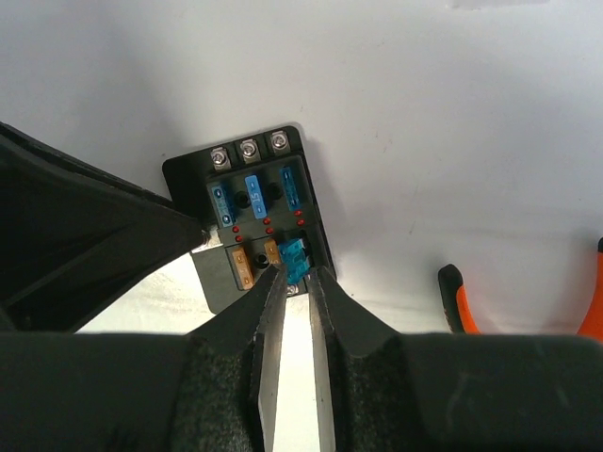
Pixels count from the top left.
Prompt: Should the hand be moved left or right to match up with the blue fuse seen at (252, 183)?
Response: Left

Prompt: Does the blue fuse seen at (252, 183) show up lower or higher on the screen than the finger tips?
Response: Higher

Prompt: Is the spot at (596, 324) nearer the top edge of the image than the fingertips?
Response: No

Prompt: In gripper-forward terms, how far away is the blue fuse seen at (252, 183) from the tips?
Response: About 1.6 in

